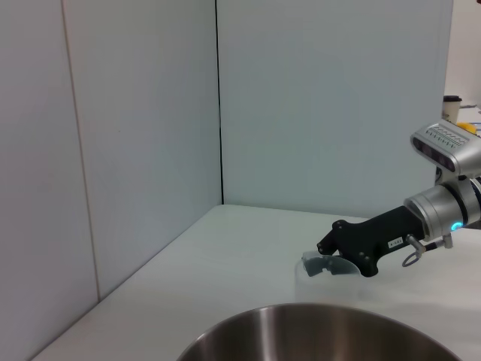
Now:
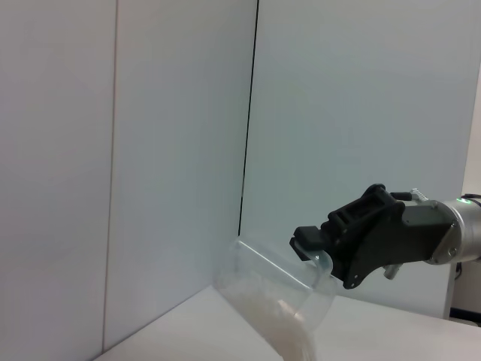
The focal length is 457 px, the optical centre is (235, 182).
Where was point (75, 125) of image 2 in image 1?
[29, 70]
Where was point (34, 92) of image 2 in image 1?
out of view
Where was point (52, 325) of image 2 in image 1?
[43, 283]
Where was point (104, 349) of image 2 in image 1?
[100, 297]
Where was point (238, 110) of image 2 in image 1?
[207, 34]
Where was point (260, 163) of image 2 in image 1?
[236, 90]
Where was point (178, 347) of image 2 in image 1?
[175, 286]
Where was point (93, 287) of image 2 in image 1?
[79, 239]
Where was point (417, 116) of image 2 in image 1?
[397, 21]
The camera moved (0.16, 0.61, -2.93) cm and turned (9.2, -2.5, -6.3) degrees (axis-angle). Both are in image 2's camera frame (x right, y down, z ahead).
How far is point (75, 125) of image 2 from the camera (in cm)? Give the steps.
Match in image 1: (29, 70)
Lens distortion: small
Without the rotation = (29, 70) rotated by (-9.2, 2.5, 6.3) degrees = (67, 127)
Parallax in x = 67 - 75 = -8 px, too small to triangulate
Depth: about 52.1 cm
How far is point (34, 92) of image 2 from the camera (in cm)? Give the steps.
Match in image 1: out of view, so can't triangulate
Depth: about 46.7 cm
